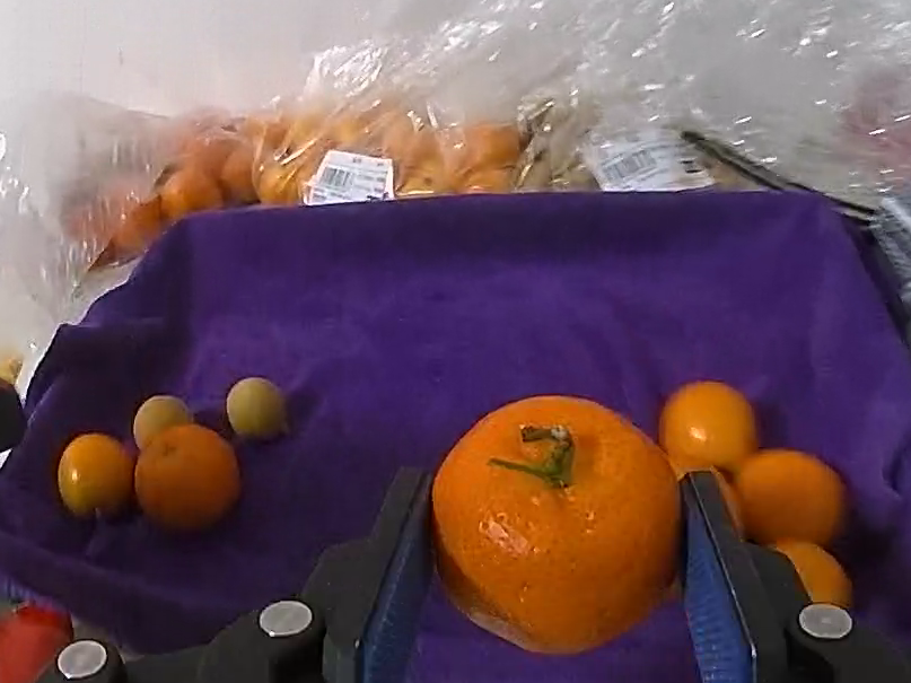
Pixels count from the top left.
The real-world width of the large orange mandarin seen at (x=557, y=504) is close to 39 mm.
Depth comparison of the large orange mandarin seen at (x=557, y=504) and the purple cloth seen at (x=394, y=321): the farther is the purple cloth.
